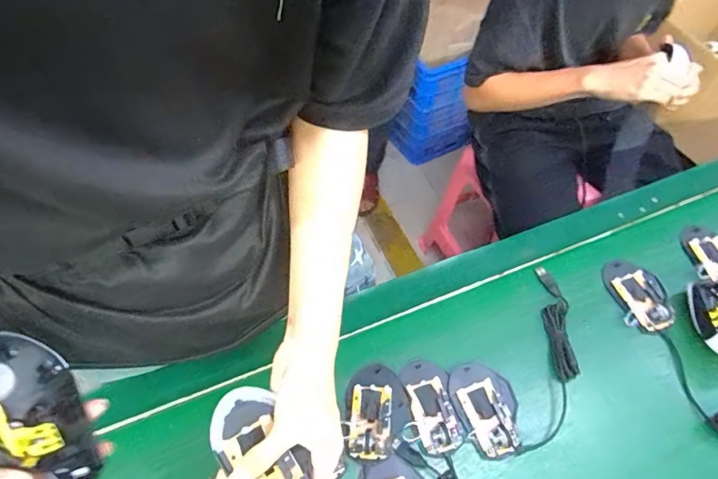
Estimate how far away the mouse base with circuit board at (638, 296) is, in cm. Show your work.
Opposite edges: (617, 260), (658, 333)
True size ≈ 11.2 cm
Size in the image = √((658 − 617)² + (333 − 260)²) = 84 px
Focal length ≈ 450 px
Depth = focal length × true size ÷ size in the image = 450 × 11.2 ÷ 84 = 60.0 cm
